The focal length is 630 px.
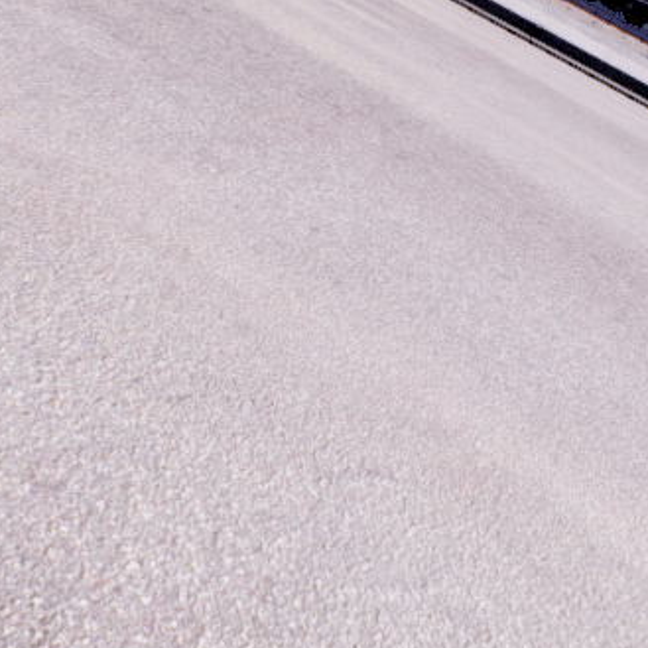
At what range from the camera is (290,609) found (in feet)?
4.86

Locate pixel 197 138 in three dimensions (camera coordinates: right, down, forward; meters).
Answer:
(-0.56, -0.84, 2.80)

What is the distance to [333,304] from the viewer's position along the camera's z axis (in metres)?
2.29

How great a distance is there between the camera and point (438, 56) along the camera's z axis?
5.98 meters

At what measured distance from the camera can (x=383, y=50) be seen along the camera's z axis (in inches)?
208

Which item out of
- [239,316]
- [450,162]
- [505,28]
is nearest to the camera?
[239,316]

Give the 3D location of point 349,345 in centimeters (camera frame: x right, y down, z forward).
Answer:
(9, 6, 216)

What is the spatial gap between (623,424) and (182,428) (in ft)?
5.47

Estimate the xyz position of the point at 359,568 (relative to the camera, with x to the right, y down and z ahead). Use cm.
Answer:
(9, 55, 160)

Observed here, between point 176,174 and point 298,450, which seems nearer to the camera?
point 298,450

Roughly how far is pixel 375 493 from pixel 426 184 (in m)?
2.09

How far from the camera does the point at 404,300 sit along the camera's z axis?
2.48m

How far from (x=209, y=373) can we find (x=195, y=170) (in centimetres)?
109

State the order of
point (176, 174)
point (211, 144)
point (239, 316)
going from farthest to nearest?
point (211, 144) → point (176, 174) → point (239, 316)

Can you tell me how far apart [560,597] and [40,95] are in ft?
8.35

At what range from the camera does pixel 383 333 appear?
228 centimetres

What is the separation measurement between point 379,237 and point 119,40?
181cm

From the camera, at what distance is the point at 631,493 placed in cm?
215

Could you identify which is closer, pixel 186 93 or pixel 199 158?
pixel 199 158

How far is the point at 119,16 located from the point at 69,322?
248 centimetres

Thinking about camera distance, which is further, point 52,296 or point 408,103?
point 408,103

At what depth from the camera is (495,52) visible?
747 cm

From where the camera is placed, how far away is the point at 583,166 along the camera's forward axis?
4.98m
